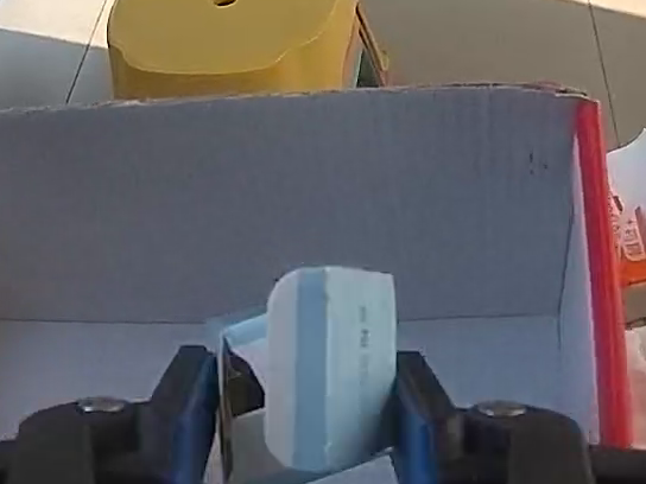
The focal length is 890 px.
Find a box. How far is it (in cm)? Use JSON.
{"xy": [204, 207], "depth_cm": 25.9}
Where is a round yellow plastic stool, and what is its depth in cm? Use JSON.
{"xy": [234, 29], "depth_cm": 71.3}
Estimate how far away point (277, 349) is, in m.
0.123
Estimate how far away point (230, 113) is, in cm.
22.8
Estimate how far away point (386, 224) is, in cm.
25.8
